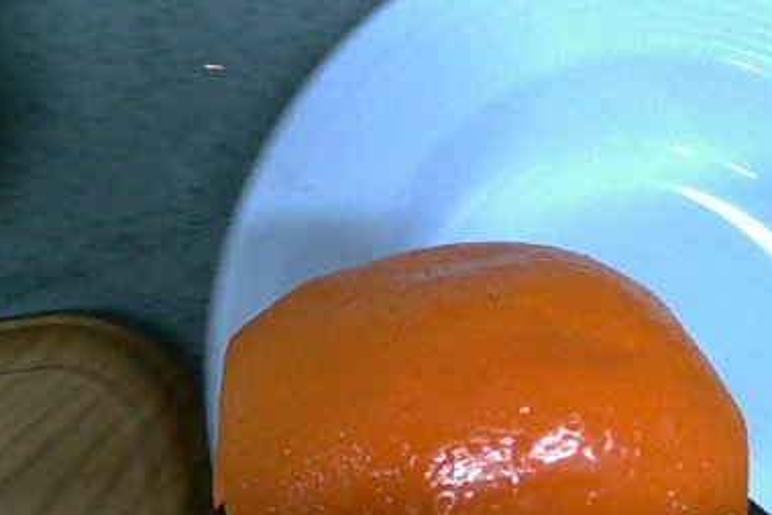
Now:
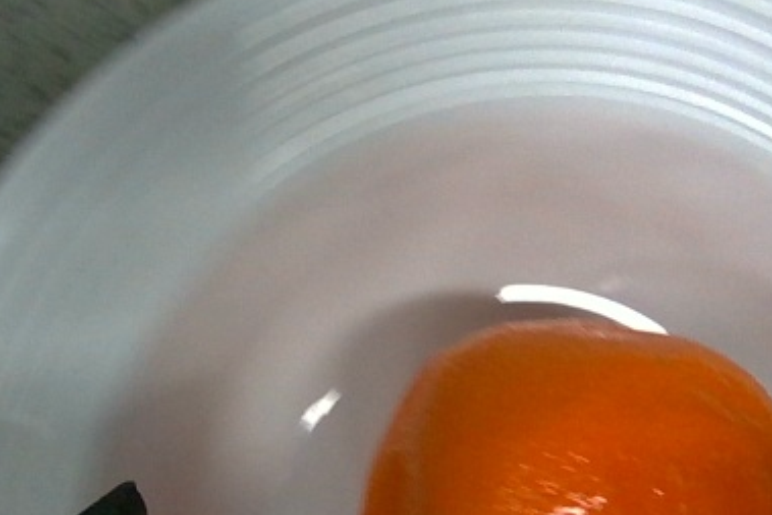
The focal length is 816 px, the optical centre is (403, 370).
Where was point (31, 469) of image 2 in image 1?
[341, 255]
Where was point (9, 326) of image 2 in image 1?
[337, 155]
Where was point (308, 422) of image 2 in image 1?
hidden
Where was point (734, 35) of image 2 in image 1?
out of view
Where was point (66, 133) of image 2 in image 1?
[384, 29]
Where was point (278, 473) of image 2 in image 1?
hidden
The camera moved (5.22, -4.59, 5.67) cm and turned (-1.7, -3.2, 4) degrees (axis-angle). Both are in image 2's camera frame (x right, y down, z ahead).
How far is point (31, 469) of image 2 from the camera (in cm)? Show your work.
Match in image 1: (341, 255)
Lens distortion: small
Corrected for the turn = (341, 255) rotated by (1.7, 3.2, -4) degrees = (378, 234)
Shift in x = 378 - 31 = 347 px
Pixels from centre = 378 - 403 = -25 px
Depth = (focal length * move right - pixels from centre * move ahead) / shift = (816 * 5.22 - (-25) * 5.67) / 347 = (4259.52 - (-141.75)) / 347 = 4401.27 / 347 = 12.7 cm
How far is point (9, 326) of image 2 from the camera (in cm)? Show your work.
Match in image 1: (337, 155)
Lens distortion: small
Corrected for the turn = (337, 155) rotated by (1.7, 3.2, -4) degrees = (367, 133)
Shift in x = 367 - 9 = 358 px
Pixels from centre = 367 - 403 = -36 px
Depth = (focal length * move right - pixels from centre * move ahead) / shift = (816 * 5.22 - (-36) * 5.67) / 358 = (4259.52 - (-204.12)) / 358 = 4463.64 / 358 = 12.5 cm
